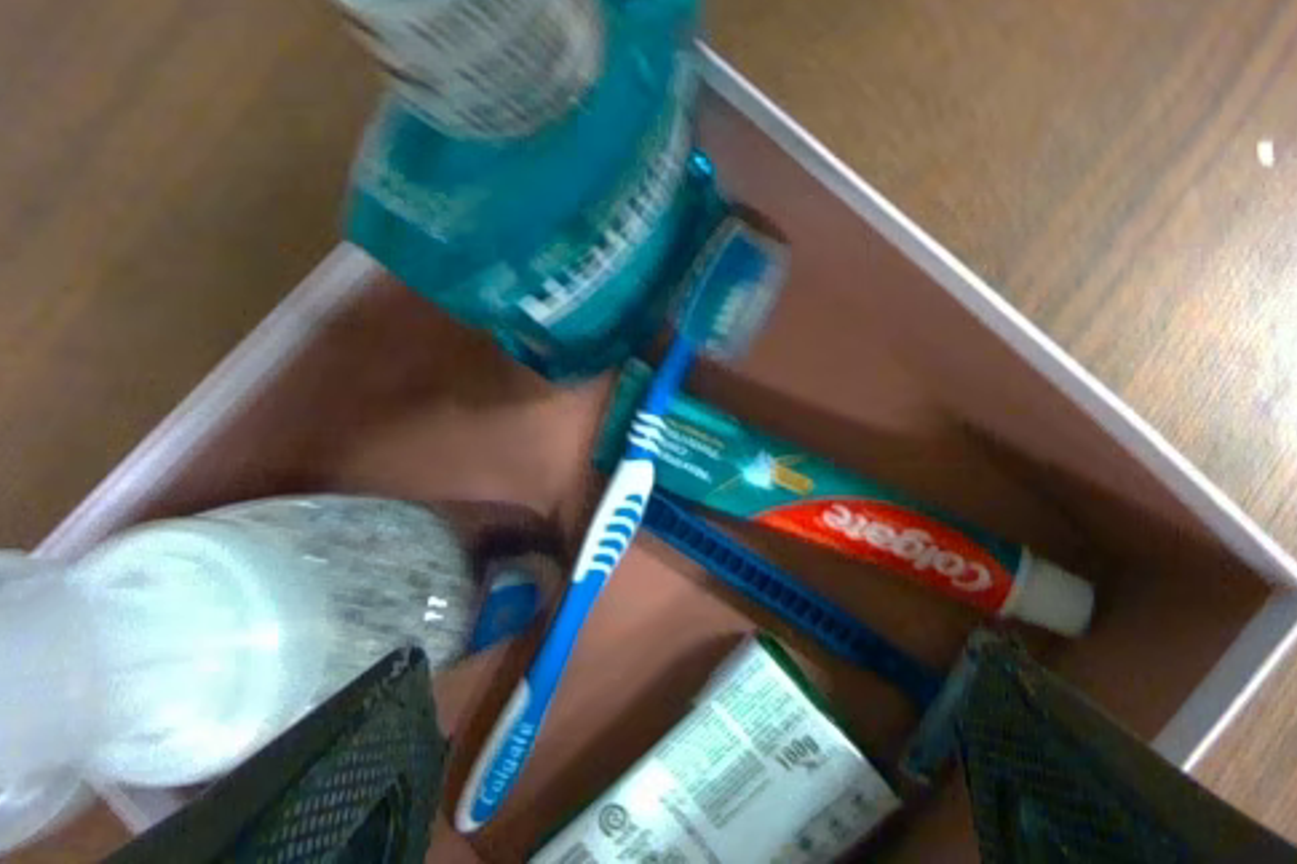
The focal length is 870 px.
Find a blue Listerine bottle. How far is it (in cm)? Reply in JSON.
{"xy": [536, 196], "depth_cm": 14.0}
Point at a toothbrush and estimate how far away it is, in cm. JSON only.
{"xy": [739, 271], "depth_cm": 22.1}
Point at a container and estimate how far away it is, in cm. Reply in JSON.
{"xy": [365, 399], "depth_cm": 26.9}
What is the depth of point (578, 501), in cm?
26.3
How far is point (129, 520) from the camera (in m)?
0.182
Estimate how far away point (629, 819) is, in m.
0.223
